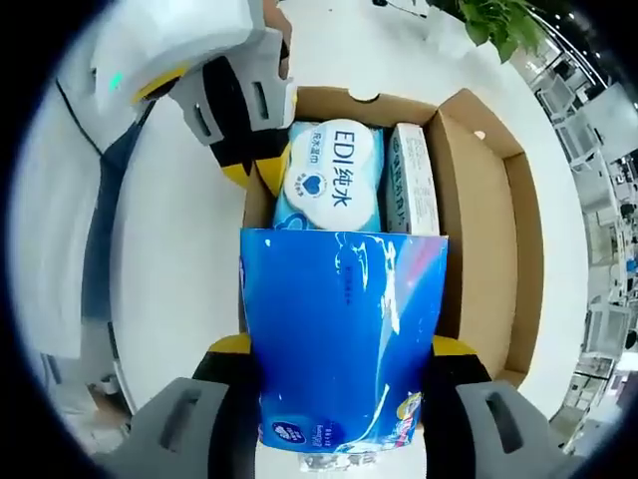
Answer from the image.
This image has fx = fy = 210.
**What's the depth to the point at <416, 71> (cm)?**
I'd estimate 28.2 cm.

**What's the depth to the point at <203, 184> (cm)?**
I'd estimate 21.4 cm.

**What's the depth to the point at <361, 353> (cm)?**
I'd estimate 7.5 cm.

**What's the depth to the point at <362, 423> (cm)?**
I'd estimate 7.1 cm.

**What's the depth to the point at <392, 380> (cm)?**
I'd estimate 7.5 cm.

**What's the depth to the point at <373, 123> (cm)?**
I'd estimate 18.4 cm.

